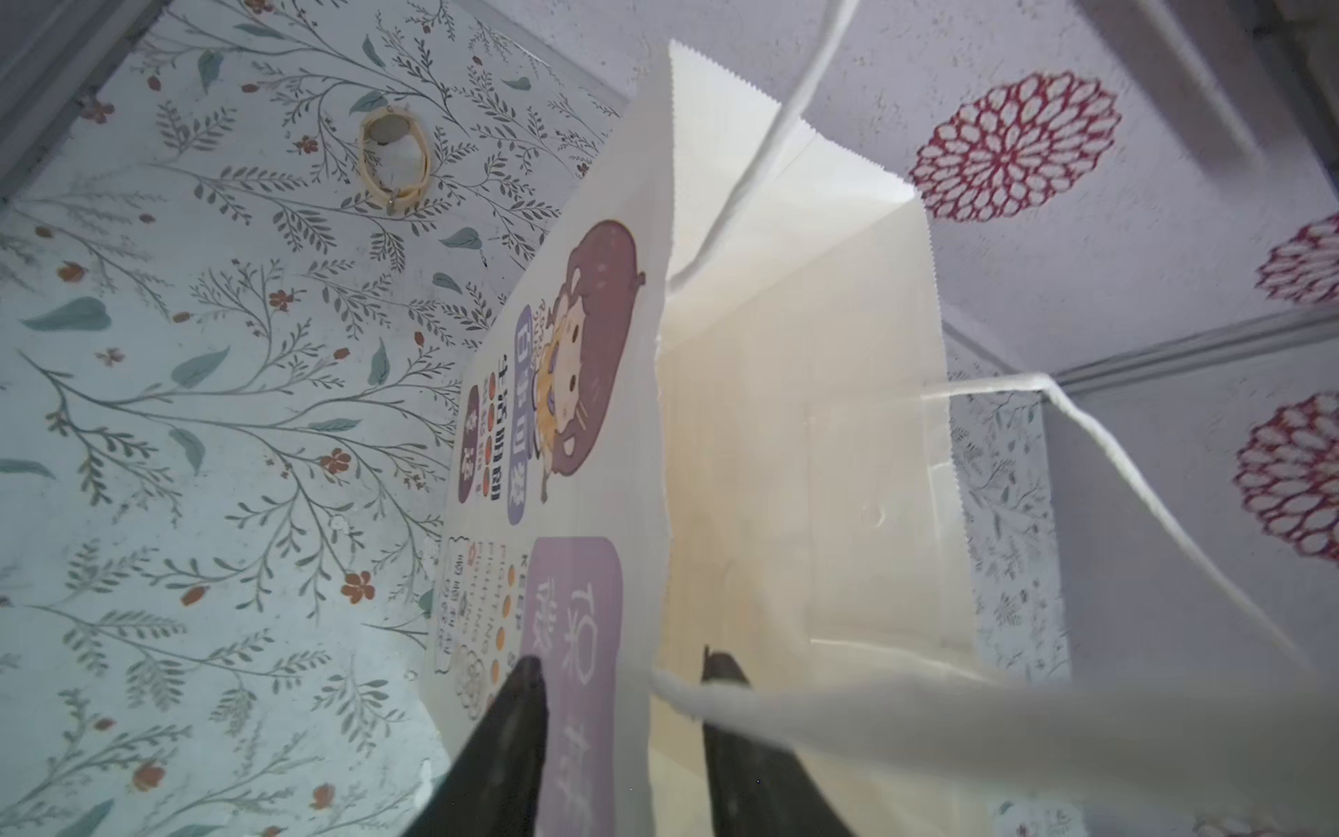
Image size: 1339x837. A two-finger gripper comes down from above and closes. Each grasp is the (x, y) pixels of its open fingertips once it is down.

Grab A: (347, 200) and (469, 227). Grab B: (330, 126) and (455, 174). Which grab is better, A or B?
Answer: B

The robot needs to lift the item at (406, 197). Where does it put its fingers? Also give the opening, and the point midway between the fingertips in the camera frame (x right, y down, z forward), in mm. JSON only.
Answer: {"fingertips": [[341, 154], [441, 176]], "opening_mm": 68, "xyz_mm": [-179, -177, 358]}

